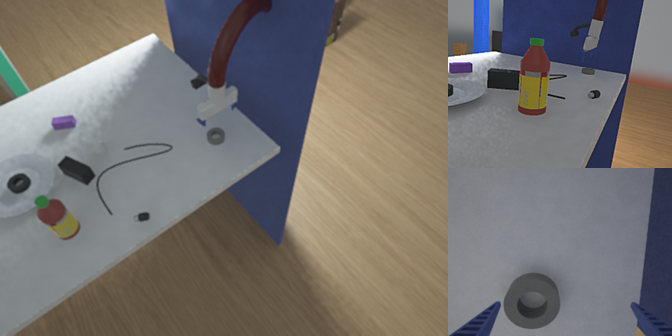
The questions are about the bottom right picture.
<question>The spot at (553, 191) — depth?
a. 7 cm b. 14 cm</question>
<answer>b</answer>
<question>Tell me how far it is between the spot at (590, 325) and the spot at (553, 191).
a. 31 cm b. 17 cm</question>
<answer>b</answer>
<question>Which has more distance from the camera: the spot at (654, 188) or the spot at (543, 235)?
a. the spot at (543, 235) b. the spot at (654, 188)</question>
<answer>b</answer>
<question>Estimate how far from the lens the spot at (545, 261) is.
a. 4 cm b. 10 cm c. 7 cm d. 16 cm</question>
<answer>d</answer>
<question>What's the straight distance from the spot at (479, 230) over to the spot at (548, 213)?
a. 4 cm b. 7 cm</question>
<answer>b</answer>
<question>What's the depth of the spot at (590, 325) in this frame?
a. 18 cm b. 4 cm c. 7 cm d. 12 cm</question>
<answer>a</answer>
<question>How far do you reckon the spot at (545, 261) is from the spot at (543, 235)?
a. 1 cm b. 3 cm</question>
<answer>b</answer>
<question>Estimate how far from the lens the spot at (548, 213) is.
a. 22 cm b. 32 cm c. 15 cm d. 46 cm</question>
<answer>c</answer>
